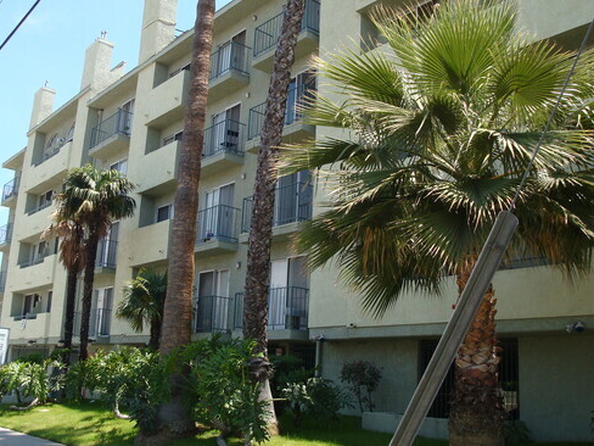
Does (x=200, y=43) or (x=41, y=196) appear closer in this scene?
(x=200, y=43)

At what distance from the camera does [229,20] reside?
24.0 metres

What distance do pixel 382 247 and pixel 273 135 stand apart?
4.63 meters

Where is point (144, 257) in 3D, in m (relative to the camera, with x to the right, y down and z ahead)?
(-5.40, 1.23, 24.47)

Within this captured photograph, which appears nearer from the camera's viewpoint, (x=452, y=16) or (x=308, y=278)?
(x=452, y=16)

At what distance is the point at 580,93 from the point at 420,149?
217 centimetres

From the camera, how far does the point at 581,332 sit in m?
12.0

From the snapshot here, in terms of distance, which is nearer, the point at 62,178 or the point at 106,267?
the point at 106,267

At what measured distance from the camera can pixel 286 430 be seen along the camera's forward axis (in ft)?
44.6

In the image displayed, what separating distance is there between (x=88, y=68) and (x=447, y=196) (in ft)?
91.1

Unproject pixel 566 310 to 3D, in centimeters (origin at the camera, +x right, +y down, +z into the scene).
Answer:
(462, 149, 1213)

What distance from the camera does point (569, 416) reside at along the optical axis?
1306 cm

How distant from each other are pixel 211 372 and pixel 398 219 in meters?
4.24

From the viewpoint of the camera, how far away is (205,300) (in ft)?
73.5

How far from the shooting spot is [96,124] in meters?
31.5

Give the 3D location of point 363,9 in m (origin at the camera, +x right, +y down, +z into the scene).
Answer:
(1.67, -5.40, 17.68)

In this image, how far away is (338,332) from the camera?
16.4m

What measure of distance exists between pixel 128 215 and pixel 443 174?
57.2ft

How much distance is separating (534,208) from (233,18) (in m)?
17.7

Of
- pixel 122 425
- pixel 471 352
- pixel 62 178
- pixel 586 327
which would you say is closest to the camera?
pixel 471 352

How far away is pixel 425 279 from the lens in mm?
10665

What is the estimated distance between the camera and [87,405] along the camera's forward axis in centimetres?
2159

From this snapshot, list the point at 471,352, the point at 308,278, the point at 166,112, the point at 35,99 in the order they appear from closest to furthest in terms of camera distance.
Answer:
1. the point at 471,352
2. the point at 308,278
3. the point at 166,112
4. the point at 35,99
